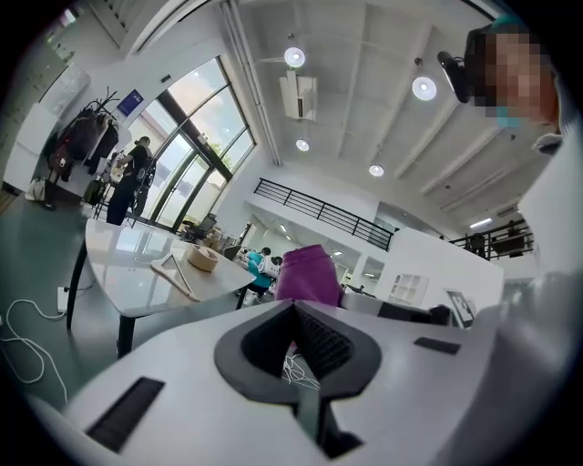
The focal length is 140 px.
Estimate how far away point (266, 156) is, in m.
5.820
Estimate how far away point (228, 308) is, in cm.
170.1
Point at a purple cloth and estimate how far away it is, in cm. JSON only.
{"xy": [306, 277], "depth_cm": 13.3}
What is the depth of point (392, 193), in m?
5.429
